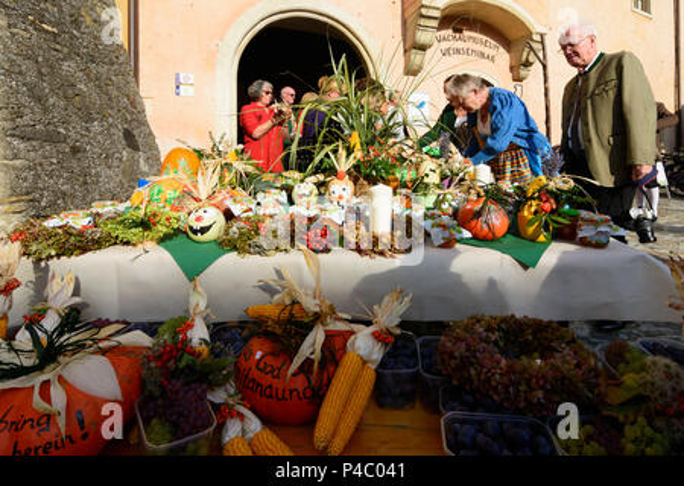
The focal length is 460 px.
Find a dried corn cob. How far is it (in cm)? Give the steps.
Location: (336, 398)
Edges: (316, 448), (354, 353)
Size in pixels = sqrt((354 - 316)^2 + (448 - 353)^2) = 102 px
True size: about 18.6 cm
Distance = focal length * true size / size in pixels = 460 * 18.6 / 102 = 83.9 cm
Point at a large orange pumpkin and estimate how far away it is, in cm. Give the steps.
Location: (274, 385)
Edges: (239, 391), (336, 366)
Size in pixels = sqrt((336 - 239)^2 + (391 - 366)^2) = 100 px
True size: about 19.2 cm
Distance = focal length * true size / size in pixels = 460 * 19.2 / 100 = 88.3 cm
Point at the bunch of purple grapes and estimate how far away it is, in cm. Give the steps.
Location: (180, 407)
Edges: (140, 406), (209, 410)
Size in pixels = sqrt((209 - 140)^2 + (410 - 406)^2) = 69 px
True size: about 11.1 cm
Distance = focal length * true size / size in pixels = 460 * 11.1 / 69 = 74.0 cm
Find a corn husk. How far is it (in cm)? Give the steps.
Location: (312, 309)
Edges: (300, 246), (316, 372)
Size in pixels = sqrt((316 - 300)^2 + (372 - 246)^2) = 127 px
True size: about 24.6 cm
Distance = focal length * true size / size in pixels = 460 * 24.6 / 127 = 89.1 cm
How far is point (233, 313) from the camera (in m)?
1.203
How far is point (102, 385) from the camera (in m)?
0.794
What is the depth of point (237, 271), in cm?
117.9
